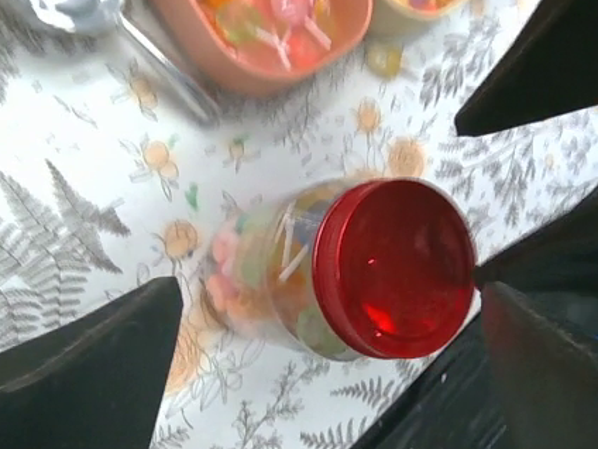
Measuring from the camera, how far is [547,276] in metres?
0.164

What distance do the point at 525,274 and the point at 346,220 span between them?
58mm

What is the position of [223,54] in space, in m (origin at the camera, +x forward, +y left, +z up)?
(0.259, 0.035, 0.079)

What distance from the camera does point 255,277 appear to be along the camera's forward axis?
0.224m

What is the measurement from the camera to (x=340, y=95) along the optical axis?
335 mm

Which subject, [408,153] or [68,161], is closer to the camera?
[68,161]

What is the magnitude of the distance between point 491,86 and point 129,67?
0.587 ft

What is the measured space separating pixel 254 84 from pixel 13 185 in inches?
4.71

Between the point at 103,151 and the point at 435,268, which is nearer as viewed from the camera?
the point at 435,268

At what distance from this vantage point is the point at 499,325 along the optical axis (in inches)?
5.14

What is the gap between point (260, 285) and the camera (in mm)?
222

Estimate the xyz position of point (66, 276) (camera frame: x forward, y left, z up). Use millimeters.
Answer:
(261, 106, -24)

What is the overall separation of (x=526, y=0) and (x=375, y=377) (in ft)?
1.017

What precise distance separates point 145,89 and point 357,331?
0.176 m

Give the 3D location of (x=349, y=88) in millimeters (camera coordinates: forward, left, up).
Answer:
(338, -31, 83)

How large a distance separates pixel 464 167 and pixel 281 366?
18.5 cm

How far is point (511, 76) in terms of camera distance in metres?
0.187

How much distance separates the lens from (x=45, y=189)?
26.0cm

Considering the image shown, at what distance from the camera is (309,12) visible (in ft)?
1.028

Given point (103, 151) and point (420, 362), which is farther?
point (420, 362)

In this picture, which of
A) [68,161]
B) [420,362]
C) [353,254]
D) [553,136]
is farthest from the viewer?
[553,136]

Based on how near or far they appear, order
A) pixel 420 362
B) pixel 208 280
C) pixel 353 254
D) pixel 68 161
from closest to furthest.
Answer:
pixel 353 254 → pixel 68 161 → pixel 208 280 → pixel 420 362

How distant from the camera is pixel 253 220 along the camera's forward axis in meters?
0.253
